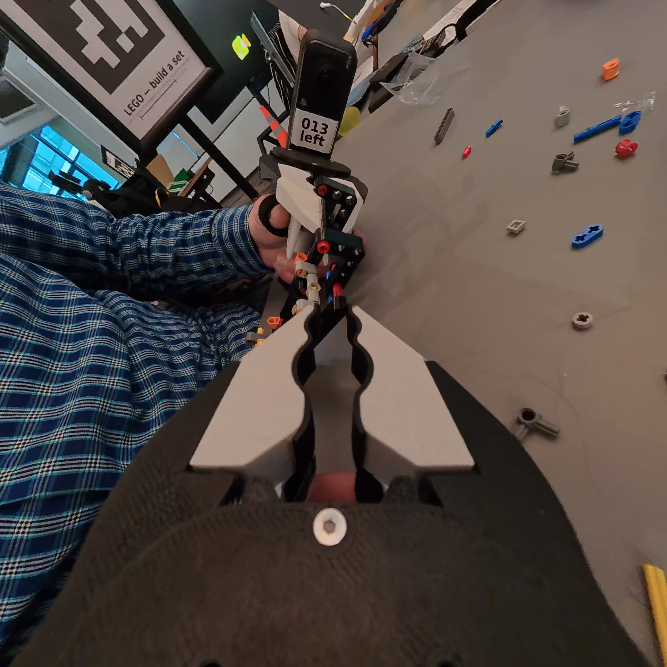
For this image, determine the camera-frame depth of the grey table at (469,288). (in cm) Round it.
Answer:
Approximately 19 cm
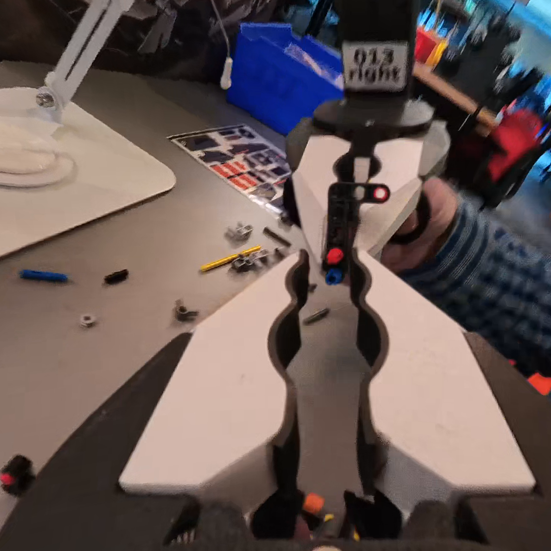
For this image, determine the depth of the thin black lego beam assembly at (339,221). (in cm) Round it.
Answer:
Approximately 15 cm
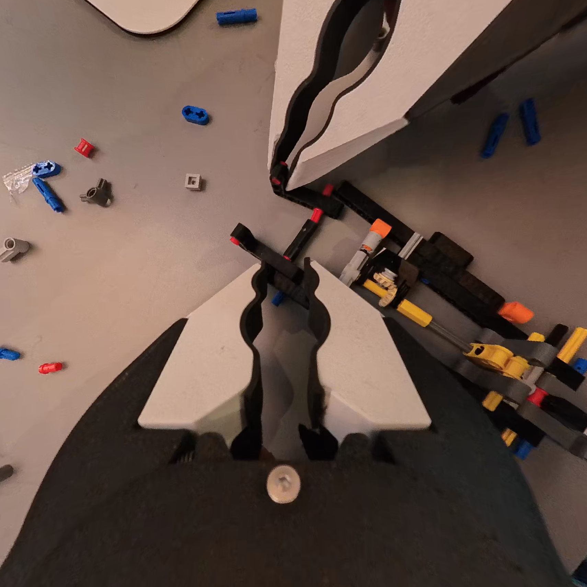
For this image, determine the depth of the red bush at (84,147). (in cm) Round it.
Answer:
Approximately 16 cm
